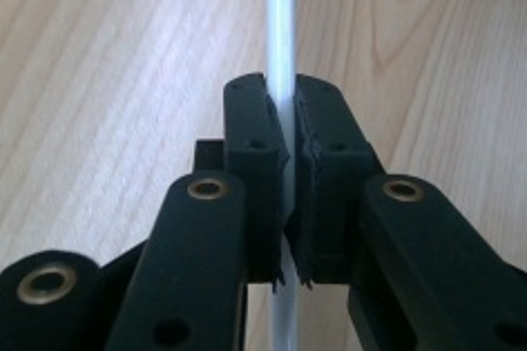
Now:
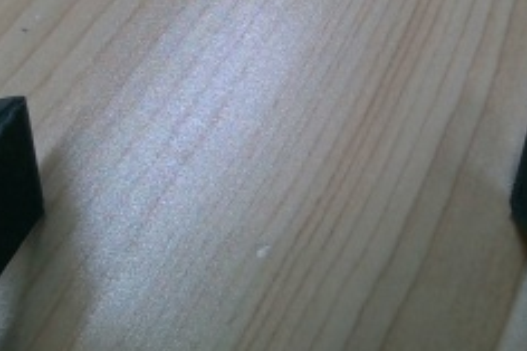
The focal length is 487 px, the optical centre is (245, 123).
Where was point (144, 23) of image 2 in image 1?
[84, 121]
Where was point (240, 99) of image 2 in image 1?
[163, 165]
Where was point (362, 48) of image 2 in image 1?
hidden
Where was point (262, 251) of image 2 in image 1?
hidden
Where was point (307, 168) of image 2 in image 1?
hidden
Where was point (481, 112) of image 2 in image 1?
hidden
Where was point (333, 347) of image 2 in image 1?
[251, 321]
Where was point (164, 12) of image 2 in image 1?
[97, 109]
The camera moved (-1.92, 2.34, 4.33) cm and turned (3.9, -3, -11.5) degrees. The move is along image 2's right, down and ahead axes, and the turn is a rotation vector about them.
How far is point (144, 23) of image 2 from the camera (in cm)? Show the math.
In image 1: (84, 121)
Lens distortion: small
Corrected for the turn = (84, 121) rotated by (-3.9, 3, 11.5) degrees = (112, 125)
Shift in y = 125 - 23 = 102 px
Pixels from centre = 125 - 123 = 2 px
Depth = (focal length * move down - pixels from centre * move ahead) / shift = (487 * 2.34 - 2 * 4.33) / 102 = (1139.58 - 8.66) / 102 = 1130.92 / 102 = 11.1 cm
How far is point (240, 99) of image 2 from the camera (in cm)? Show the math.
In image 1: (163, 165)
Lens distortion: small
Corrected for the turn = (163, 165) rotated by (-3.9, 3, 11.5) degrees = (178, 183)
Shift in y = 183 - 99 = 84 px
Pixels from centre = 183 - 123 = 60 px
Depth = (focal length * move down - pixels from centre * move ahead) / shift = (487 * 2.34 - 60 * 4.33) / 84 = (1139.58 - 259.8) / 84 = 879.78 / 84 = 10.5 cm
